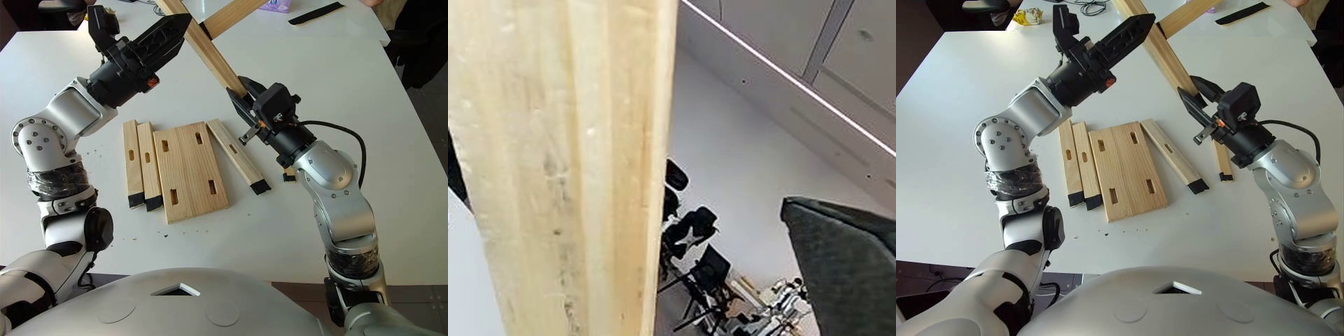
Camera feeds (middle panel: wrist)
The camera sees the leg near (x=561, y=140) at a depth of 0.08 meters.
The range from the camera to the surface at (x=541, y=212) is 0.09 meters.
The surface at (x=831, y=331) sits 0.09 meters from the camera.
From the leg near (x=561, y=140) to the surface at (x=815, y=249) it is 0.06 meters.
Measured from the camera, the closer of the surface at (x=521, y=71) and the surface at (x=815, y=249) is the surface at (x=521, y=71).
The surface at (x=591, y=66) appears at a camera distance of 0.07 meters.
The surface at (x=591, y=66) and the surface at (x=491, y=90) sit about 0.02 meters from each other.
